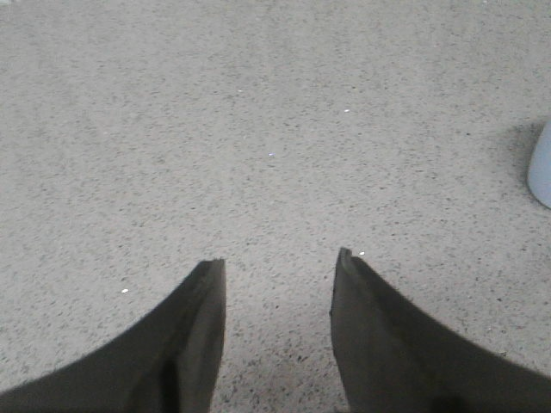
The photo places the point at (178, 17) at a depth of 50.2 cm.
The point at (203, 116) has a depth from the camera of 42.1 cm.
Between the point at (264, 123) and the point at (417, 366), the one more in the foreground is the point at (417, 366).
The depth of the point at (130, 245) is 35.6 cm.
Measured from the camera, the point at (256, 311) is 31.8 cm away.
